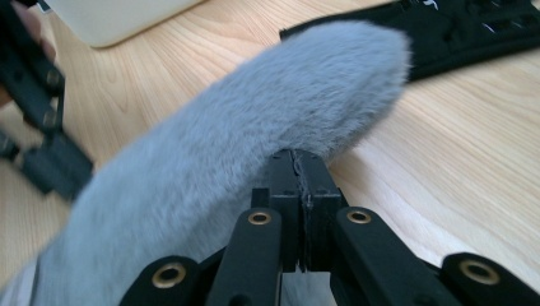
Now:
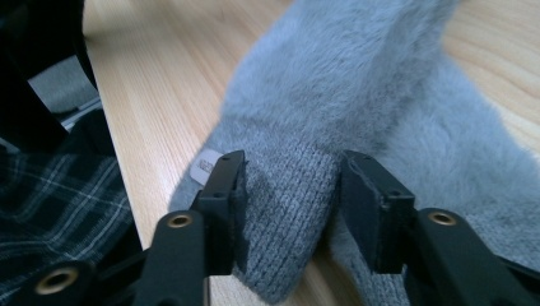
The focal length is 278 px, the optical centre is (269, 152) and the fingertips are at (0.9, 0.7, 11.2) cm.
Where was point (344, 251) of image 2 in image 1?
out of view
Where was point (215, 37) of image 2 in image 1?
[113, 132]
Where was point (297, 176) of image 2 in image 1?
out of view
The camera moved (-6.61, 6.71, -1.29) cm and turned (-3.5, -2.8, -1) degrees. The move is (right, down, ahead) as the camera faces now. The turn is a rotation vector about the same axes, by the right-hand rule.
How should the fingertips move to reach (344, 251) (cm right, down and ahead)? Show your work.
In image 1: out of view, so can't triangulate
Depth by eye ≈ 10.8 cm
Right of the camera = (x - centre x) × depth / focal length = (344 - 269) × 10.8 / 278 = 2.9 cm
Down from the camera = (y - centre y) × depth / focal length = (251 - 152) × 10.8 / 278 = 3.8 cm
From the fingertips = (right, down, depth) - fingertips = (2.9, 3.8, 10.8) - (0.9, 0.7, 11.2) = (2.0, 3.1, -0.4) cm
Between the fingers? no
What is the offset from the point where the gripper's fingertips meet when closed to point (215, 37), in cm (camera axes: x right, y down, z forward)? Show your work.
In image 1: (113, 132)
Lens distortion: small
Without the rotation = (113, 132) rotated by (3.5, 2.8, 1) degrees = (130, 113)
Disparity in x = 130 - 215 = -85 px
Pixels from centre = 130 - 269 = -139 px
Depth = (focal length × move right - pixels from centre × move ahead) / disparity = (278 × (-6.61) - (-139) × (-1.29)) / (-85) = (-1837.58 - 179.31) / (-85) = -2016.89 / (-85) = 23.7 cm
Right of the camera = (x - centre x) × depth / focal length = (215 - 269) × 23.7 / 278 = -4.6 cm
Down from the camera = (y - centre y) × depth / focal length = (37 - 152) × 23.7 / 278 = -9.8 cm
From the fingertips = (right, down, depth) - fingertips = (-4.6, -9.8, 23.7) - (0.9, 0.7, 11.2) = (-5.5, -10.5, 12.5) cm
Between the fingers? no
